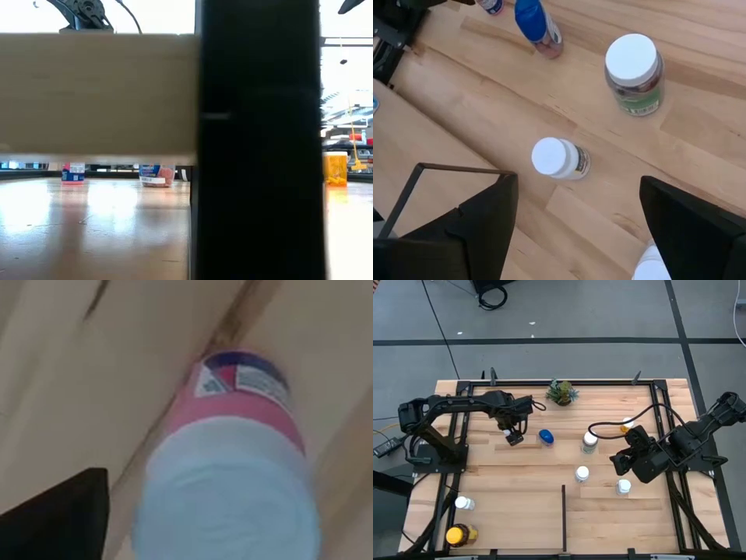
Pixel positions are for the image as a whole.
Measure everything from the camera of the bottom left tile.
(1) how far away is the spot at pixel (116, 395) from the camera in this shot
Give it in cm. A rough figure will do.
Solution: That's 18cm.
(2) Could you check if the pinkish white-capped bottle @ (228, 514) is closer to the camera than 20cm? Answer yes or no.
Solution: Yes
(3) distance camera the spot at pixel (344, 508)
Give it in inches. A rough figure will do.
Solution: It's roughly 7in from the lens.
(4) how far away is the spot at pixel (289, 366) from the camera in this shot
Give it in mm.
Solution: 164mm or so.
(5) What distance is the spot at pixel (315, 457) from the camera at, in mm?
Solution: 175mm.
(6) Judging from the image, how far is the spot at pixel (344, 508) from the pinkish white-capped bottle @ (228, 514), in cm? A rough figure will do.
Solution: They're about 10cm apart.
